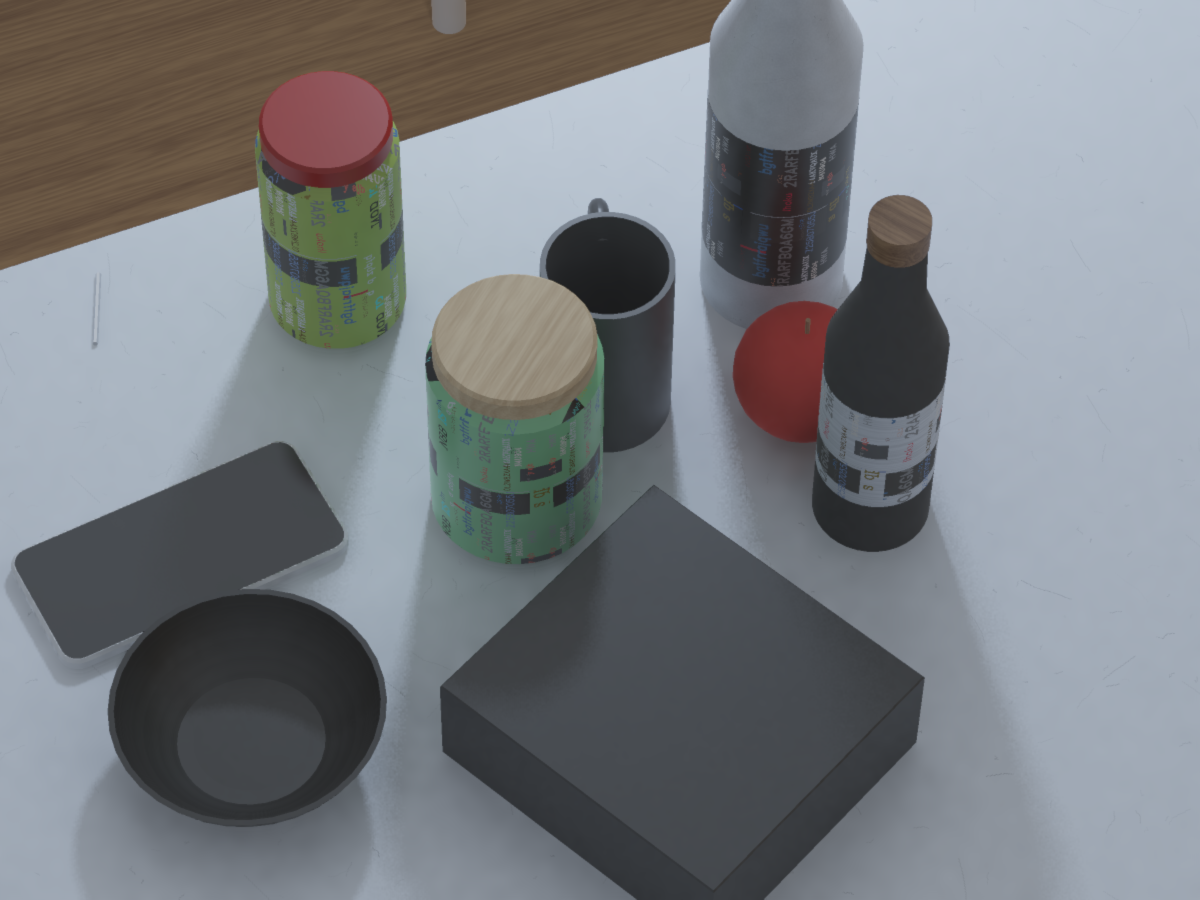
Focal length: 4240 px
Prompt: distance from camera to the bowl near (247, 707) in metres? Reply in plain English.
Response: Maybe 2.08 m.

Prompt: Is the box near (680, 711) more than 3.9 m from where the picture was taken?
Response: Nope

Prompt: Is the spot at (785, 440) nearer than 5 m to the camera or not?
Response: Yep

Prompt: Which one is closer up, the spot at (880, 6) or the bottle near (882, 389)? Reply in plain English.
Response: I'd say the bottle near (882, 389).

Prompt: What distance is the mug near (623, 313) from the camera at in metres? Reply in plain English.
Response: About 2.09 m.

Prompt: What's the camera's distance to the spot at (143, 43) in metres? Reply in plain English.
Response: It's roughly 3.48 m from the lens.

